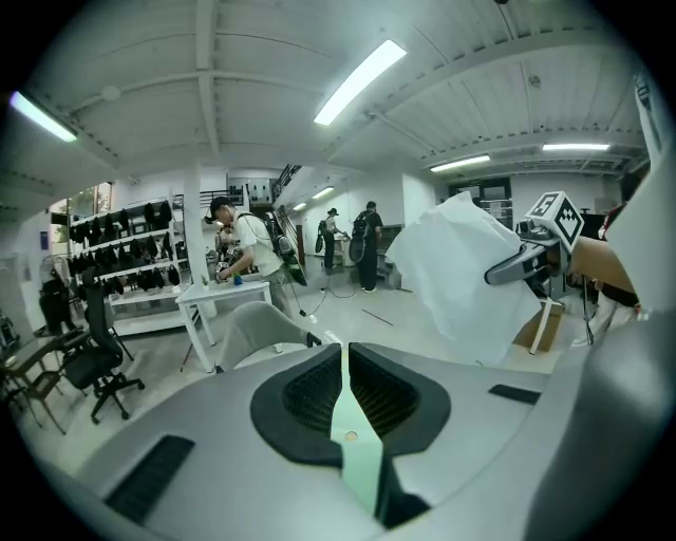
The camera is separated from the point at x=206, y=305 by 209 cm.
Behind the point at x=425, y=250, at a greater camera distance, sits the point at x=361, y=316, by 198 cm.
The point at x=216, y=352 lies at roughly 138 cm from the camera.
